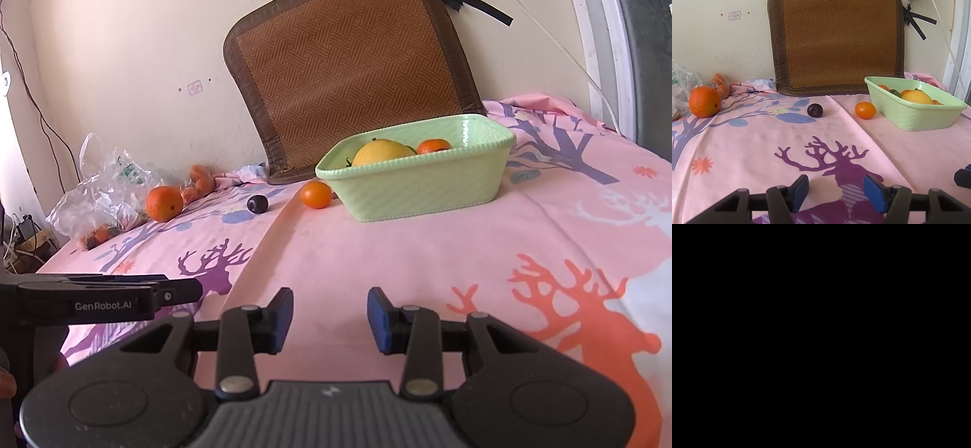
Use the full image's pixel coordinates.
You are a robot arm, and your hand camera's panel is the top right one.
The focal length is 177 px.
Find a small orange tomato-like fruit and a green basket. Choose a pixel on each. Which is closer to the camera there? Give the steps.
Small orange tomato-like fruit: at (865, 110), depth ≈ 28.7 cm
Green basket: at (912, 114), depth ≈ 24.6 cm
Comparison: 24.6 < 28.7
Answer: green basket
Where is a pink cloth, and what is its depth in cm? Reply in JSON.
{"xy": [739, 163], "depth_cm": 18.0}
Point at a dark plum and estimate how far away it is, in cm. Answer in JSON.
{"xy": [815, 110], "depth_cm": 28.3}
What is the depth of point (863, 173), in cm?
18.7
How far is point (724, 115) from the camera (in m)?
0.281
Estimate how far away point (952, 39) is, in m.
0.520
